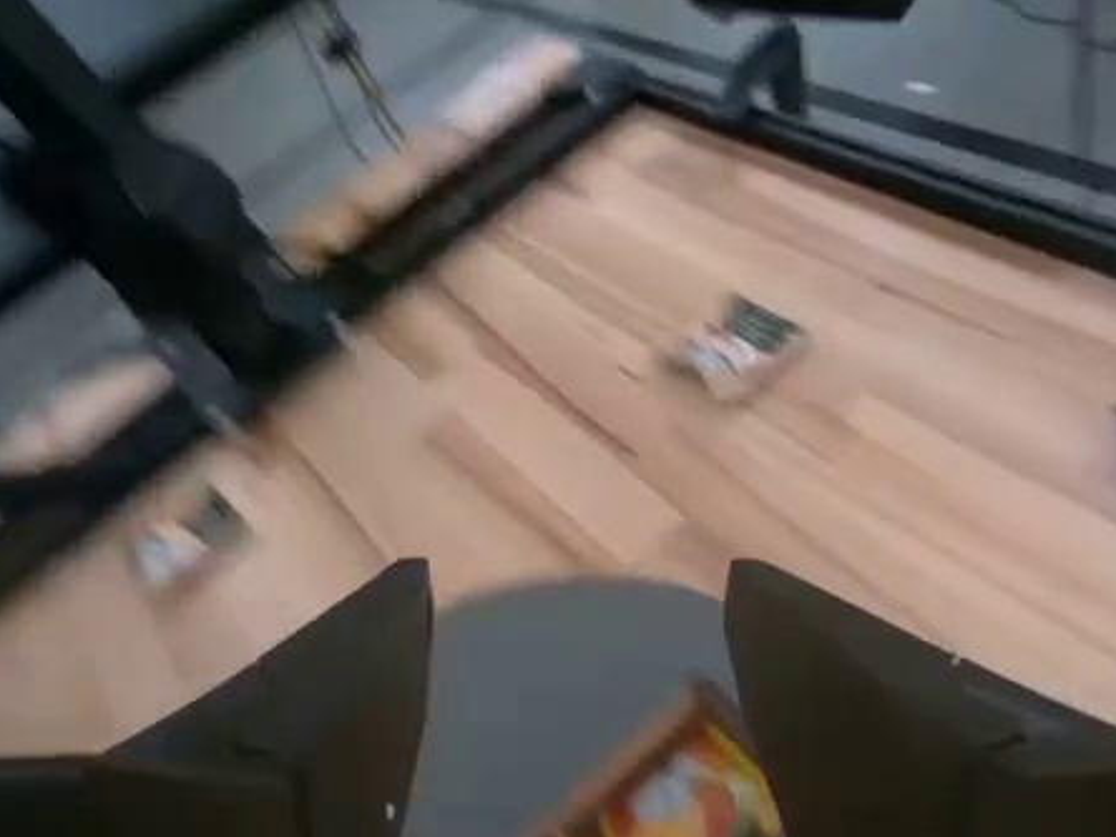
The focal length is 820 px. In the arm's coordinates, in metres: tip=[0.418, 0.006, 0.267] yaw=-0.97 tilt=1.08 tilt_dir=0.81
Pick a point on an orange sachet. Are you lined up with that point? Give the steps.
Orange sachet: at (682, 803)
Where the gripper would land if lowered vertically: below the image
Offset right in the image: about -0.027 m
Offset up in the image: about 0.034 m
Image right, in the arm's axes = (cos(yaw), sin(yaw)) = (cos(-0.97), sin(-0.97)) = (0.565, -0.825)
Image up, in the arm's axes = (-sin(yaw), cos(yaw)) = (0.825, 0.565)
Move = offset right * image right + offset up * image up = -0.027 * (0.565, -0.825) + 0.034 * (0.825, 0.565) = (0.013, 0.041) m
Target = tip + move = (0.418, 0.006) + (0.013, 0.041) = (0.431, 0.047) m
Distance to move = sqrt(0.013^2 + 0.041^2) = 0.043 m
Lined up (within 0.02 m)? 0.043 >= 0.02, so no
